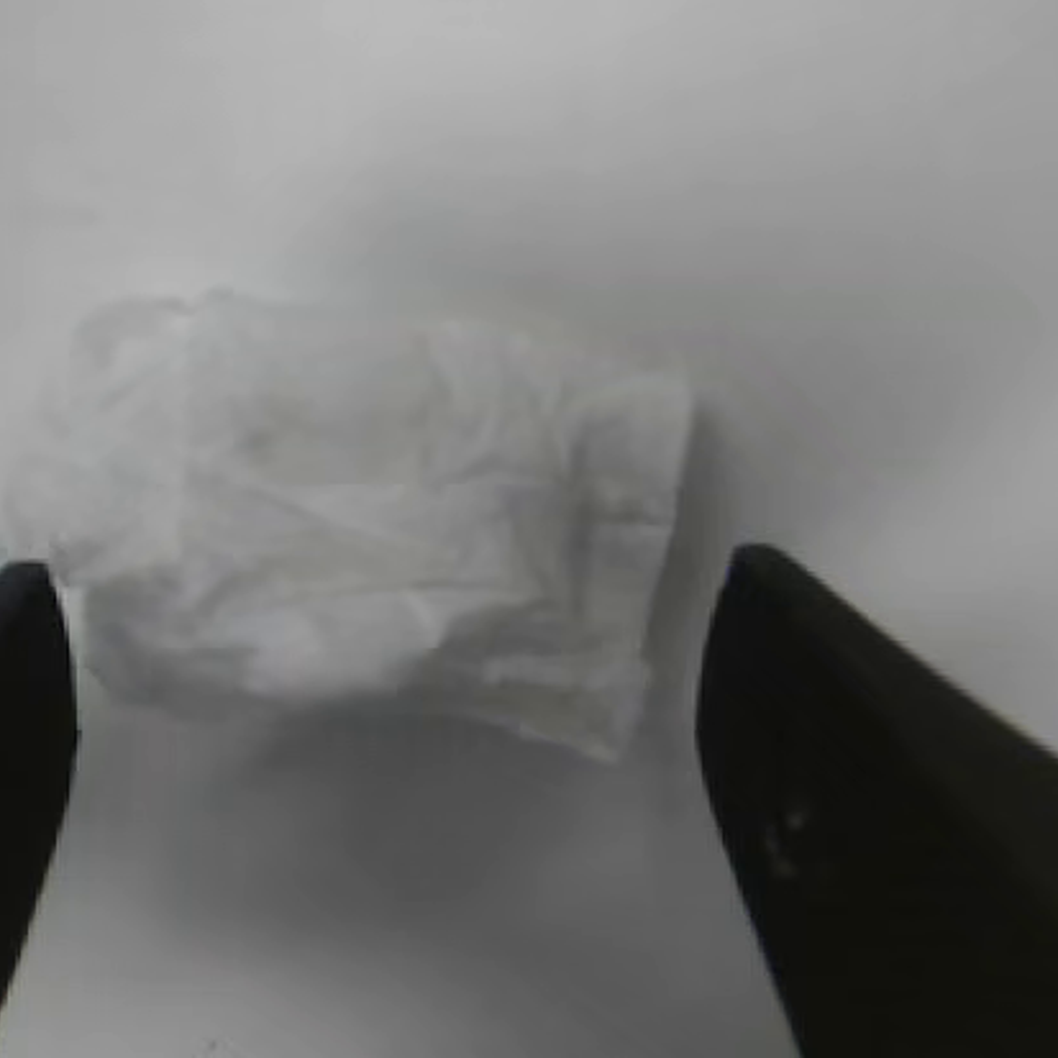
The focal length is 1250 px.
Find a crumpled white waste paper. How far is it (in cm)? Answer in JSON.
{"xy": [362, 505], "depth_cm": 13.1}
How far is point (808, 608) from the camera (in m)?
0.10
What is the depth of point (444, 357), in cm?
13.4
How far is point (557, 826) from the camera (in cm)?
15.4
